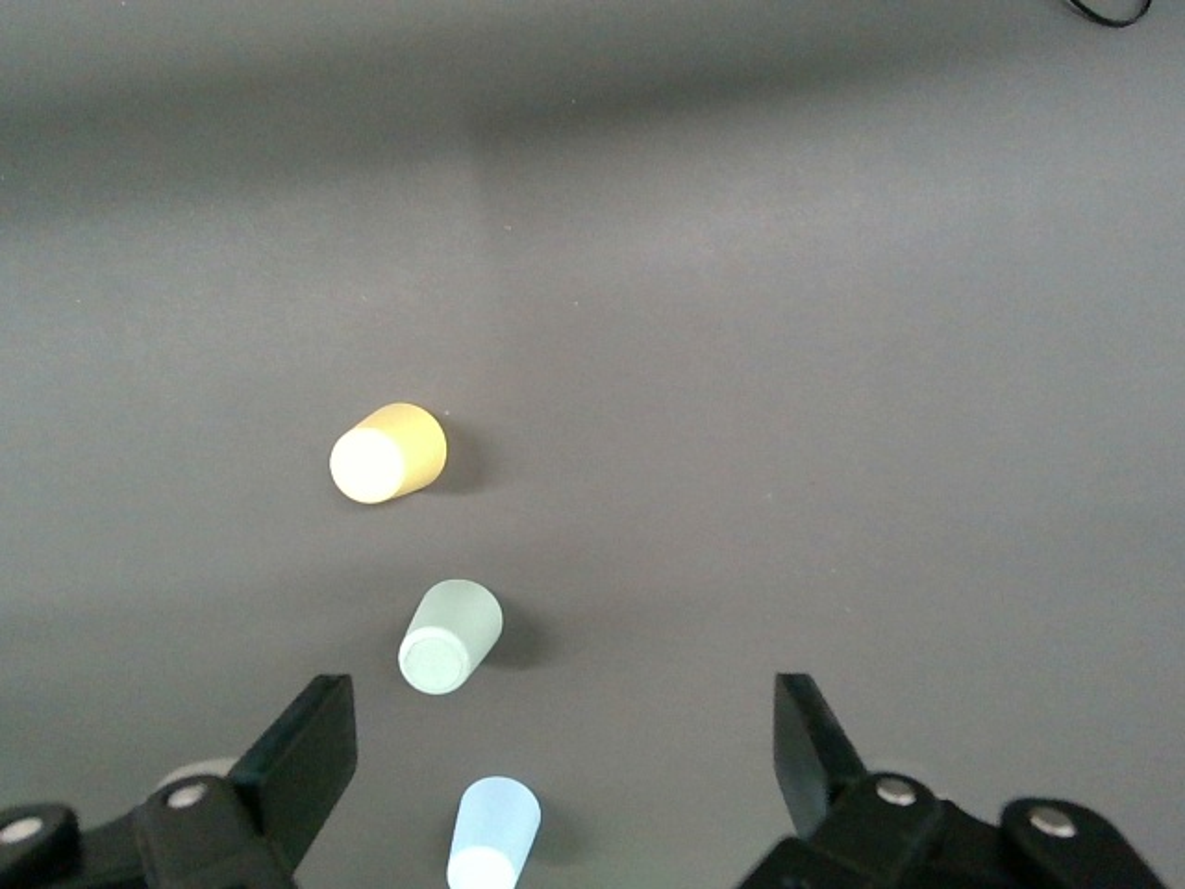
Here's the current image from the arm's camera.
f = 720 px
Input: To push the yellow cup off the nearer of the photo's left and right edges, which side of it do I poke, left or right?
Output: right
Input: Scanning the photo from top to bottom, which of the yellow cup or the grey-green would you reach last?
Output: the grey-green
